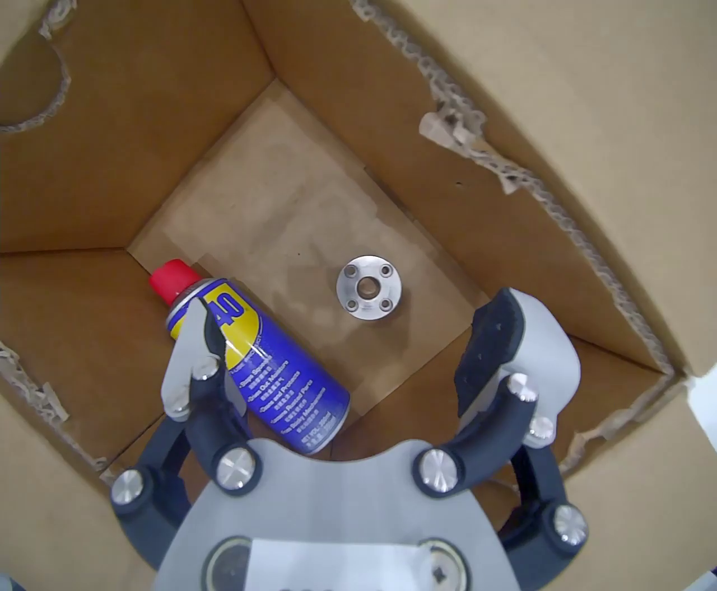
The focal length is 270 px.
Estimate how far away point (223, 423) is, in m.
0.068
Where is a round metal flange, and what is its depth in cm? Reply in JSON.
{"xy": [366, 287], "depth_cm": 23.6}
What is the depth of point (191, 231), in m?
0.253
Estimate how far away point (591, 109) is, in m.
0.083
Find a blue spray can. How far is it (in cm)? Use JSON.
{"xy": [263, 364], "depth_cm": 20.5}
